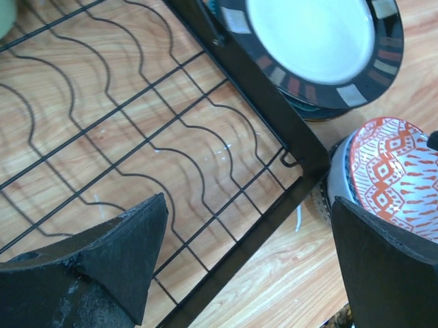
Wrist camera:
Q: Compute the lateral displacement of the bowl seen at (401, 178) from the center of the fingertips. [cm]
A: 13.6 cm to the right or so.
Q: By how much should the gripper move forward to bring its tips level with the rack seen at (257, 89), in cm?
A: Close to 15.3 cm.
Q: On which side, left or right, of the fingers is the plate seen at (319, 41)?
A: right
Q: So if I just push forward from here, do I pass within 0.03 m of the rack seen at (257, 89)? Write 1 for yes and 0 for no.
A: 0
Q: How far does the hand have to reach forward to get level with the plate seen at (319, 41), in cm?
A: 23.0 cm more.
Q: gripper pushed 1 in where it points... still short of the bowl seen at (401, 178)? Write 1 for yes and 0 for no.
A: 1
